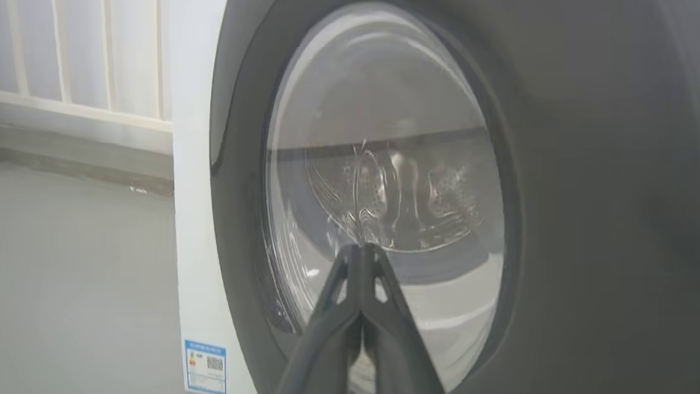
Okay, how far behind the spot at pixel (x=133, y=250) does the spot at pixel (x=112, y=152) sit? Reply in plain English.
Around 0.50 m deeper.

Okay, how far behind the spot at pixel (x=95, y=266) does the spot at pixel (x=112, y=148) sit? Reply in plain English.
Around 0.63 m deeper.

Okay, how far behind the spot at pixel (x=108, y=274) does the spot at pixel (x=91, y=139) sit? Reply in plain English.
Around 0.69 m deeper.

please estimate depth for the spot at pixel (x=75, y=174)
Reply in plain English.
Approximately 1.43 m.

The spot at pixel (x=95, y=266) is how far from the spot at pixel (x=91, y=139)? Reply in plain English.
~0.92 m

